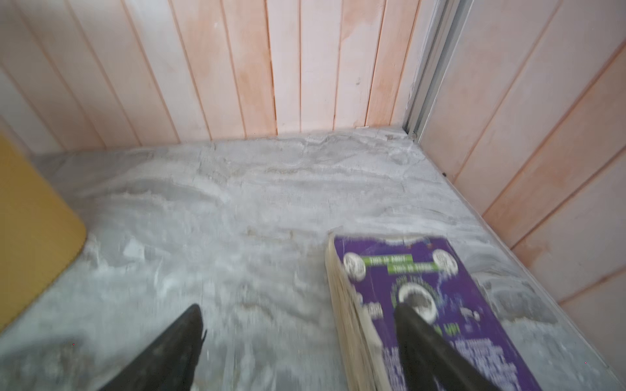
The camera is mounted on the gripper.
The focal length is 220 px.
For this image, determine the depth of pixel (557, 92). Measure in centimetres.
23.4 centimetres
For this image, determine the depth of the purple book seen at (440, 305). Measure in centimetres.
18.0 centimetres
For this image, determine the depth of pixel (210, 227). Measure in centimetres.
27.0 centimetres
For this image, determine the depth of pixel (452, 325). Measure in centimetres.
17.0 centimetres
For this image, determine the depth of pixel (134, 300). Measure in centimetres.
21.5 centimetres
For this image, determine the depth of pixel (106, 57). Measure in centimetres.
34.9 centimetres
